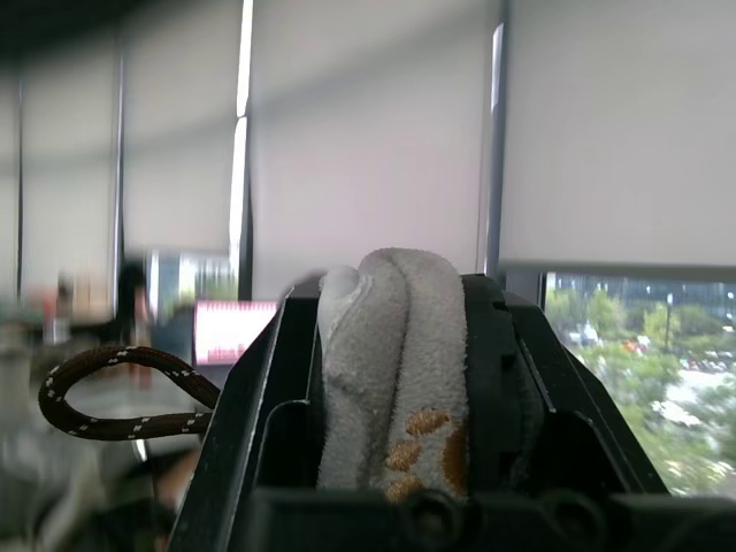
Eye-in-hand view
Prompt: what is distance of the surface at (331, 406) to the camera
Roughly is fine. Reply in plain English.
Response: I'd say 62mm.

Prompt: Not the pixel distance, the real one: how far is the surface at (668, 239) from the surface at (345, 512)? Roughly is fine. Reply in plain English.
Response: Around 989mm, point to point.

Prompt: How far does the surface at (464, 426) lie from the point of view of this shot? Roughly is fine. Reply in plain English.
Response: Roughly 62mm from the viewpoint.

